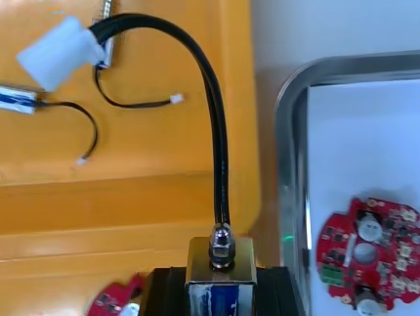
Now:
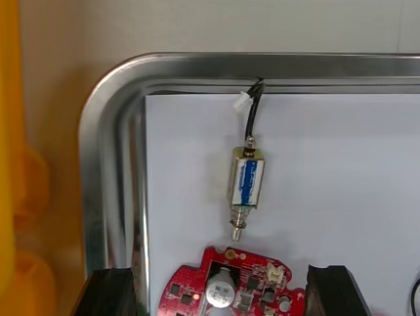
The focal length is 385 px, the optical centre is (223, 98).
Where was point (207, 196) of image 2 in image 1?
[351, 160]
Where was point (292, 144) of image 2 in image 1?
[414, 117]
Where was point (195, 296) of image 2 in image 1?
[345, 236]
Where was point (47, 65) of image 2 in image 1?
hidden
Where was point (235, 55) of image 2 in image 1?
[380, 54]
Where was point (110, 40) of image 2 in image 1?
[279, 50]
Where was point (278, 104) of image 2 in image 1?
[403, 87]
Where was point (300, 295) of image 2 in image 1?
out of view
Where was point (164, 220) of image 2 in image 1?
[320, 180]
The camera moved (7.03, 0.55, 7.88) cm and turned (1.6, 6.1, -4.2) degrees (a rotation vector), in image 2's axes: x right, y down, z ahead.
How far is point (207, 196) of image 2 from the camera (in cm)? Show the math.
In image 1: (351, 160)
Lens distortion: small
With the camera's turn undone = (351, 160) rotated by (-1.6, -6.1, 4.2) degrees = (302, 177)
Disparity in x = 302 - 207 = 95 px
Pixels from centre = 302 - 223 = 79 px
Depth = (focal length * move right - pixels from centre * move ahead) / disparity = (385 * 7.03 - 79 * 7.88) / 95 = (2706.55 - 622.52) / 95 = 2084.03 / 95 = 21.9 cm
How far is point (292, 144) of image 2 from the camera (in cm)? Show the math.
In image 1: (414, 117)
Lens distortion: small
With the camera's turn undone = (414, 117) rotated by (-1.6, -6.1, 4.2) degrees = (364, 139)
Disparity in x = 364 - 292 = 72 px
Pixels from centre = 364 - 223 = 141 px
Depth = (focal length * move right - pixels from centre * move ahead) / disparity = (385 * 7.03 - 141 * 7.88) / 72 = (2706.55 - 1111.08) / 72 = 1595.47 / 72 = 22.2 cm
